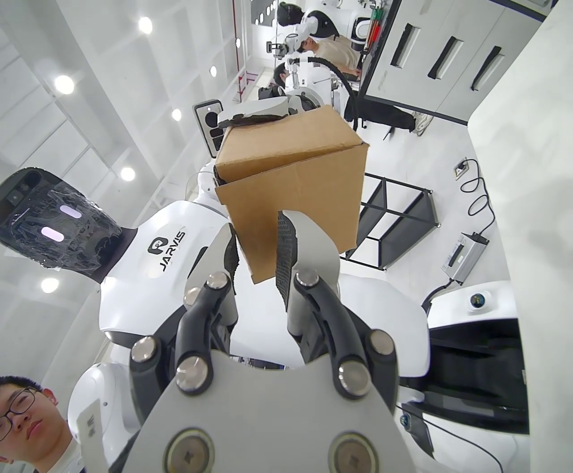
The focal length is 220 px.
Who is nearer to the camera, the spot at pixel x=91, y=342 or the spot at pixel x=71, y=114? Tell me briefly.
The spot at pixel x=71, y=114 is nearer the lens.
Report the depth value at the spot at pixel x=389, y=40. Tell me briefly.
0.63 m, roughly.
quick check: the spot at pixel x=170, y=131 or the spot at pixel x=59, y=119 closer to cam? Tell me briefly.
The spot at pixel x=59, y=119 is in front.
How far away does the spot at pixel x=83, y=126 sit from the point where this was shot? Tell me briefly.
Looks like 3.38 m.
